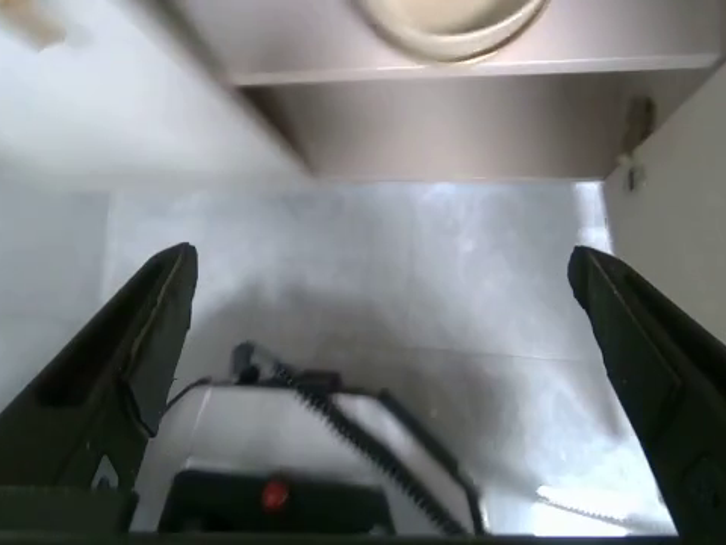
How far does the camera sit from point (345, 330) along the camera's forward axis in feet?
2.699

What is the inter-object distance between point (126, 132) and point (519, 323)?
0.608 m

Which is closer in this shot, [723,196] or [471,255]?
[723,196]

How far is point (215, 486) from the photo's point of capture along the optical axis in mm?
589

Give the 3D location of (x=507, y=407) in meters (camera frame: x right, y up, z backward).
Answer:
(0.222, -0.209, -0.766)

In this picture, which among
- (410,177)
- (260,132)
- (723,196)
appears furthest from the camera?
(410,177)

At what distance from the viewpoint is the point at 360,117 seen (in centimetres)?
71.2

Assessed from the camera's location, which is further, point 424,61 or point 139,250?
point 139,250

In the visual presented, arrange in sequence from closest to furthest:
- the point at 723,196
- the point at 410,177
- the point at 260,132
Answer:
the point at 723,196 → the point at 260,132 → the point at 410,177

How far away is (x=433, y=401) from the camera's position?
78.8cm

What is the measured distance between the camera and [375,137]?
0.713m

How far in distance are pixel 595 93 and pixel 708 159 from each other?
0.291 meters

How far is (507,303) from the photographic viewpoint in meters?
0.786

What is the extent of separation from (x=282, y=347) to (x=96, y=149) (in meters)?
0.419

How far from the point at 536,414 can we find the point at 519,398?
3.2cm

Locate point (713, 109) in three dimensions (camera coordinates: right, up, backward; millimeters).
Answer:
(272, 127, -386)

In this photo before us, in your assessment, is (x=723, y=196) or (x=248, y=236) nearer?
(x=723, y=196)

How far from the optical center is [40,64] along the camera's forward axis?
0.378 m

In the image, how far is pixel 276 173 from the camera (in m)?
0.642

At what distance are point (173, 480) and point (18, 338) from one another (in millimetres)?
363

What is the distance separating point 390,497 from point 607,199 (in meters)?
0.462

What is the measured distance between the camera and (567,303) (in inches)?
30.24

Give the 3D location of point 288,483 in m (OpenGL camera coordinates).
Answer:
(-0.088, -0.246, -0.569)
